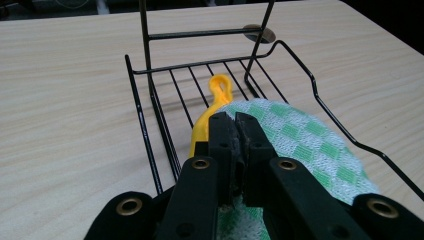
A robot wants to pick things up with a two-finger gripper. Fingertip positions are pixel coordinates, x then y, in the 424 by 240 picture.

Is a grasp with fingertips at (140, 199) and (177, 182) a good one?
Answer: No

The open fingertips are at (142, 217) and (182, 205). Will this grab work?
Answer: No

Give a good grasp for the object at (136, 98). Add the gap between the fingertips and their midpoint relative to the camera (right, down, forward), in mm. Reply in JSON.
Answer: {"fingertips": [[124, 132], [160, 124]], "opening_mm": 26, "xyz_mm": [-50, 7, 160]}

